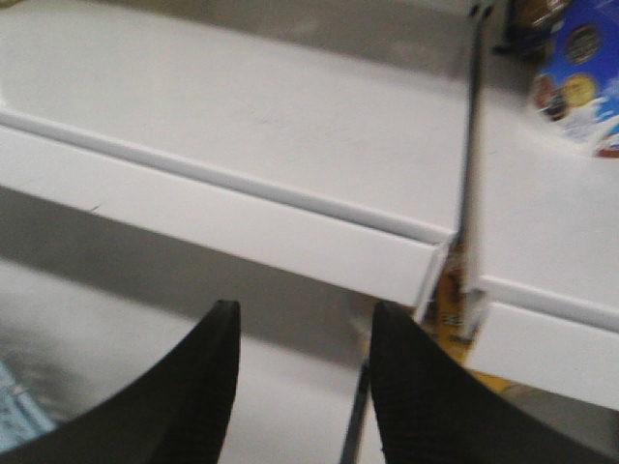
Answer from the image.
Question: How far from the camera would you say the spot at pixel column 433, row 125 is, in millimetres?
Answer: 278 mm

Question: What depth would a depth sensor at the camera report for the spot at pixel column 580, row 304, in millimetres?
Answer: 175 mm

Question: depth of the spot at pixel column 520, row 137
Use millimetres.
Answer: 275 mm

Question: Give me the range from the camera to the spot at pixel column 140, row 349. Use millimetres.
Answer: 480 mm

